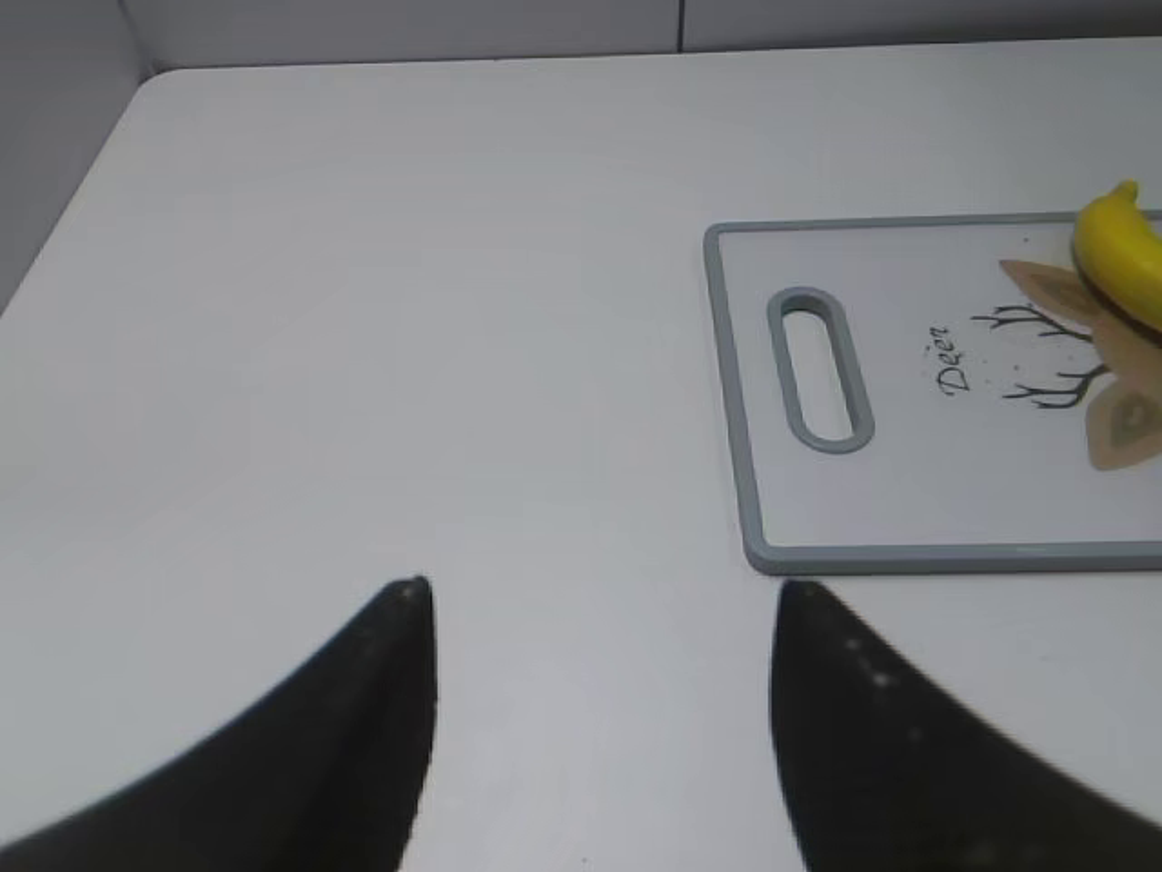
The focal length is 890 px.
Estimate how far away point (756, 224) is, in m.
0.51
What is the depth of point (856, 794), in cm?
8.7
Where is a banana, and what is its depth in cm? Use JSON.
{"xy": [1115, 240], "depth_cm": 45.4}
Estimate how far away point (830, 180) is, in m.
0.55
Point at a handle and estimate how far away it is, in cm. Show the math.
Position in the image: (812, 300)
Opposite edges: (779, 380), (855, 361)
Apparent size = √((855 - 779)² + (380 - 361)²) = 78 px
Real size ≈ 3.9 cm
Distance = focal length · real size / apparent size = 890 · 3.9 / 78 = 44.5 cm
